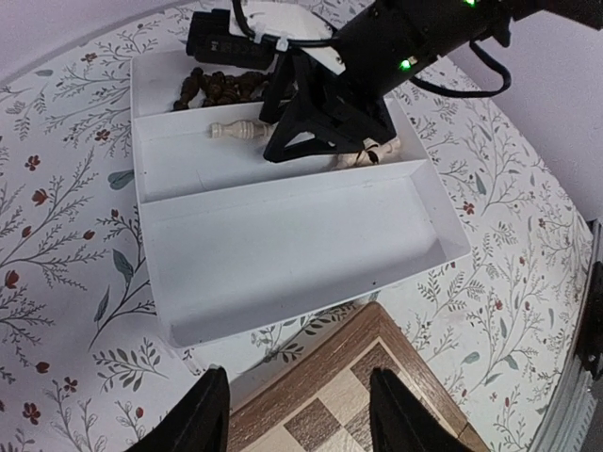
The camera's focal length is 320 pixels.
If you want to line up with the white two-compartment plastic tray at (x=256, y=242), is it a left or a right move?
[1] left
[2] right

[1]

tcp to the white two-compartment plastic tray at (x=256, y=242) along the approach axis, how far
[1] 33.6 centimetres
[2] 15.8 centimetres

[2]

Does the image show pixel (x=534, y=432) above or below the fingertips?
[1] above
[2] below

[2]

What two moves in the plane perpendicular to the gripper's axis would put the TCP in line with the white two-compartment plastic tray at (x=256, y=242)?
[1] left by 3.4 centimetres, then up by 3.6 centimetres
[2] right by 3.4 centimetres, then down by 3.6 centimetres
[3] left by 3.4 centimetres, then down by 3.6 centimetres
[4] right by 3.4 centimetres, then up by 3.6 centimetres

[3]

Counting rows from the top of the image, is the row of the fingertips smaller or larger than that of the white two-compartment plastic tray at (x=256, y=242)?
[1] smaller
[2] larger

[2]

